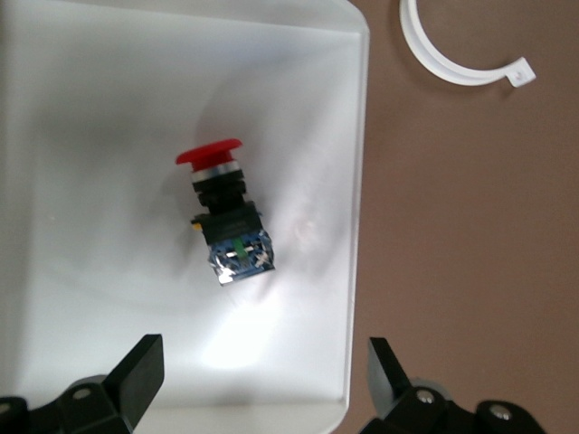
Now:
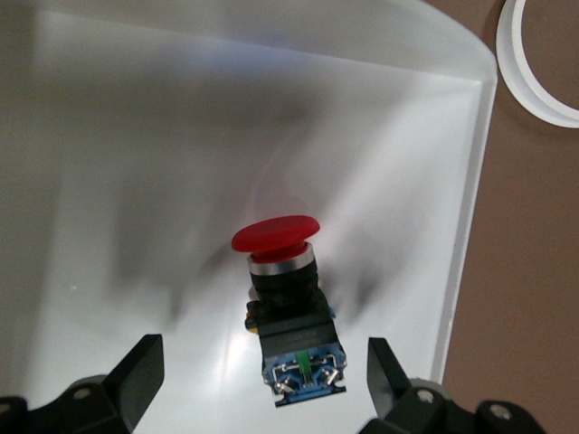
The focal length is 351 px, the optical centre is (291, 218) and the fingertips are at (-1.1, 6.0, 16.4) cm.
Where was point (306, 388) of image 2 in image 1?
[243, 269]
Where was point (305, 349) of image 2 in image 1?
[238, 236]
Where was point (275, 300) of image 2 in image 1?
[211, 199]
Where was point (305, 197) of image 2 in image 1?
[232, 131]
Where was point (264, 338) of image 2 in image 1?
[206, 228]
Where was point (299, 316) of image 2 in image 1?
[231, 210]
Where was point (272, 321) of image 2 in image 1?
[211, 216]
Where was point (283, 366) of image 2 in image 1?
[224, 253]
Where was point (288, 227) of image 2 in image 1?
[216, 143]
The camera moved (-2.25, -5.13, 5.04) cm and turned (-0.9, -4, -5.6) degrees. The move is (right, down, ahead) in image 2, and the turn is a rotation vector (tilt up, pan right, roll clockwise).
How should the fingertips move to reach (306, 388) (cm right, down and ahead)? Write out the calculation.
Same point in image 1: (243, 269)
Lens distortion: small
With the camera's turn undone = (243, 269) rotated by (0.9, 4, 5.6) degrees = (263, 259)
Shift in y = 259 - 388 = -129 px
Pixels from centre = 259 - 218 = 41 px
Depth = (focal length * move down - pixels from centre * move ahead) / shift = (351 * (-5.13) - 41 * 5.04) / (-129) = (-1800.63 - 206.64) / (-129) = -2007.27 / (-129) = 15.6 cm
Right of the camera = (x - centre x) * depth / focal length = (306 - 291) * 15.6 / 351 = 0.7 cm
Down from the camera = (y - centre y) * depth / focal length = (388 - 218) * 15.6 / 351 = 7.6 cm
Offset = (right, down, depth) - fingertips = (0.7, 7.6, 15.6) - (-1.1, 6.0, 16.4) = (1.8, 1.6, -0.8) cm
Is that point where the fingertips would close? maybe
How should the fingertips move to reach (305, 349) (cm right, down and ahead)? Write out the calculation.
Same point in image 1: (238, 236)
Lens distortion: small
With the camera's turn undone = (238, 236) rotated by (0.9, 4, 5.6) degrees = (262, 226)
Shift in y = 226 - 349 = -123 px
Pixels from centre = 226 - 218 = 8 px
Depth = (focal length * move down - pixels from centre * move ahead) / shift = (351 * (-5.13) - 8 * 5.04) / (-123) = (-1800.63 - 40.32) / (-123) = -1840.95 / (-123) = 15.0 cm
Right of the camera = (x - centre x) * depth / focal length = (305 - 291) * 15.0 / 351 = 0.6 cm
Down from the camera = (y - centre y) * depth / focal length = (349 - 218) * 15.0 / 351 = 5.6 cm
Offset = (right, down, depth) - fingertips = (0.6, 5.6, 15.0) - (-1.1, 6.0, 16.4) = (1.7, -0.4, -1.4) cm
Is that point where the fingertips would close? yes
